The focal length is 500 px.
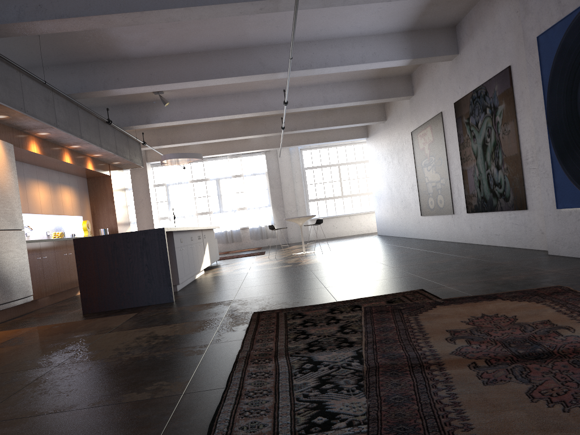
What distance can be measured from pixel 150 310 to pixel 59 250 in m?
3.49

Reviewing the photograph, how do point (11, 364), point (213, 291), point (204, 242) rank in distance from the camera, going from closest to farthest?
point (11, 364) → point (213, 291) → point (204, 242)

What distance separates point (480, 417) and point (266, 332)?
2170mm

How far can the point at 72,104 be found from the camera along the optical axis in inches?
335

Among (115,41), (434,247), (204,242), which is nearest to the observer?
(115,41)

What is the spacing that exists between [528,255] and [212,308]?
4.19m

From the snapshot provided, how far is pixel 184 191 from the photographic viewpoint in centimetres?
1993

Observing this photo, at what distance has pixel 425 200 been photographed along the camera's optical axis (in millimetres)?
12040

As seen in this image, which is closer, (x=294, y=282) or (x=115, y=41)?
(x=294, y=282)

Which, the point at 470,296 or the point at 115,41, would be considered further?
the point at 115,41

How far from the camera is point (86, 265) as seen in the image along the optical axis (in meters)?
6.34

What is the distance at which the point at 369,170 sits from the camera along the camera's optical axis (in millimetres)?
20772

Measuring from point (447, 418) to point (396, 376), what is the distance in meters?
0.53

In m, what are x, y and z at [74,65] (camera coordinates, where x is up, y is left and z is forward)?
(2.77, 4.04, 8.55)

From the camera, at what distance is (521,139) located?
7237 millimetres

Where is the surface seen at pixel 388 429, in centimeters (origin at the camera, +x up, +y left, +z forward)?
(-72, -28, 181)

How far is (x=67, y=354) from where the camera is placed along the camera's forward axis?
3.98 metres

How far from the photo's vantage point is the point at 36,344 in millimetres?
4600

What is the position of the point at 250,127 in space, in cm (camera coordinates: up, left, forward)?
(294, 178, 1454)

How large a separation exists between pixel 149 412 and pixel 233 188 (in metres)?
18.0

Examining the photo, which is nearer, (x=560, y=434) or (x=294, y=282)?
(x=560, y=434)

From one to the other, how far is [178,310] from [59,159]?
16.2 ft

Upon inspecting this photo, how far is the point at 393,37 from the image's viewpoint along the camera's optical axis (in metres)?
8.97
